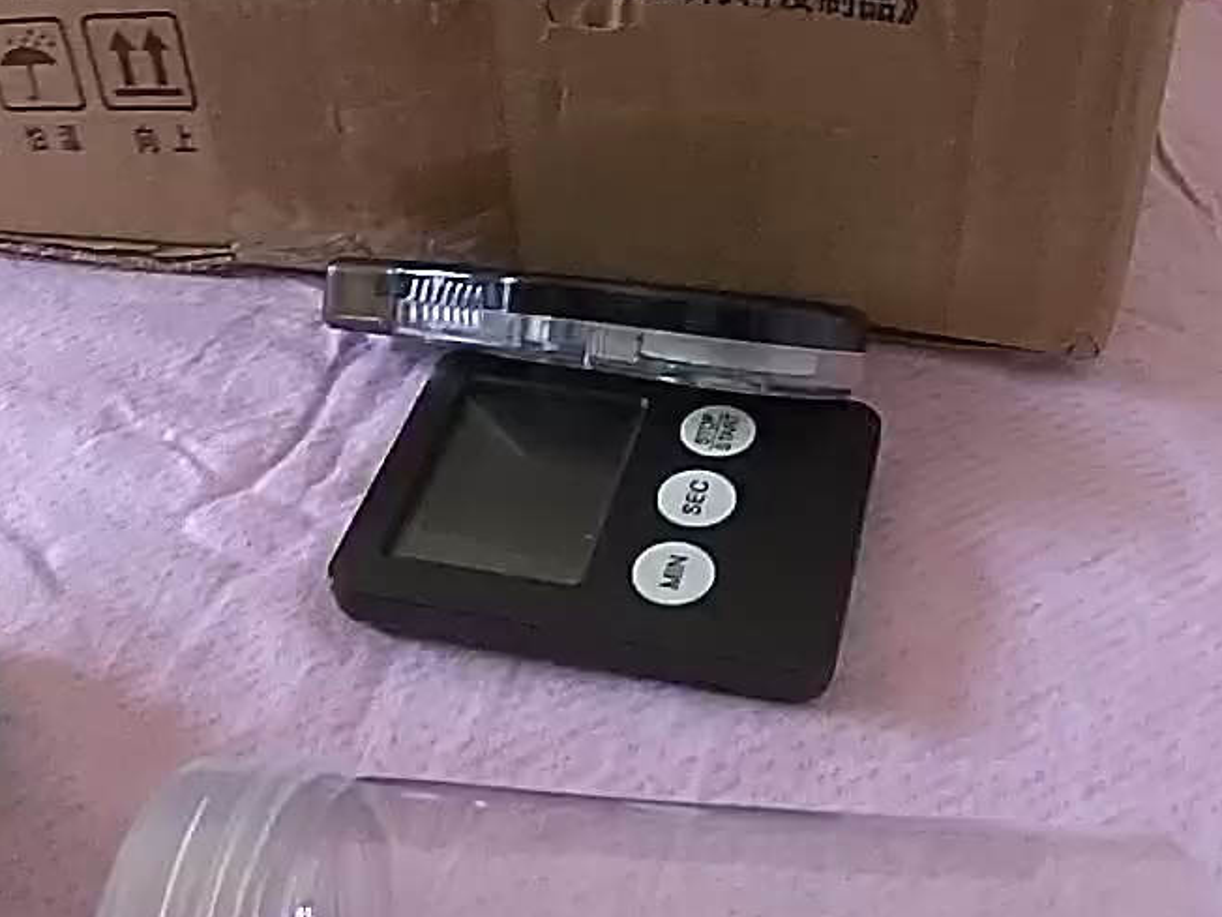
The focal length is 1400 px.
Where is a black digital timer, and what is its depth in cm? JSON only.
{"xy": [583, 520], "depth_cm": 19.1}
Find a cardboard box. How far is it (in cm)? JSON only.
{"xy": [885, 96], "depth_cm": 19.0}
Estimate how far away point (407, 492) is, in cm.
19.5
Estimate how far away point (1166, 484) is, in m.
0.209
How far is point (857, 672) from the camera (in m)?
0.185
